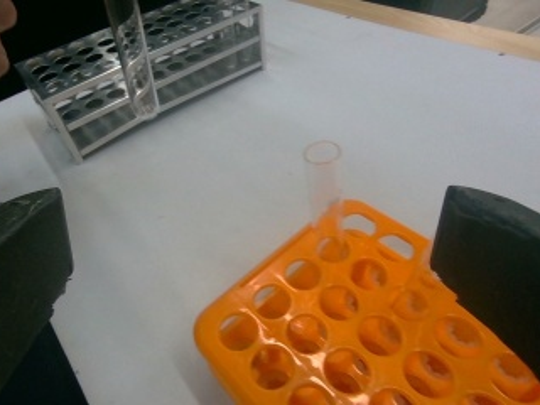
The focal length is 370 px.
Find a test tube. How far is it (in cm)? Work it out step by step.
Position in the image: (323, 152)
Edge pixels: (308, 195), (339, 194)
Apparent span = sqrt((339 - 308)^2 + (195 - 194)^2) = 31 px
True span ≈ 1.3 cm
Distance from the camera = focal length * true span / apparent span = 370 * 1.3 / 31 = 15.5 cm
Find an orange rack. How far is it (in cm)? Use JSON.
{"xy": [340, 326], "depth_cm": 16.6}
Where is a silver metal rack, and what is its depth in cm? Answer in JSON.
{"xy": [203, 32], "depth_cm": 37.0}
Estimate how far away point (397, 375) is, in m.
0.15
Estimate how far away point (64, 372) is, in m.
0.22
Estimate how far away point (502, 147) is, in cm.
29.4
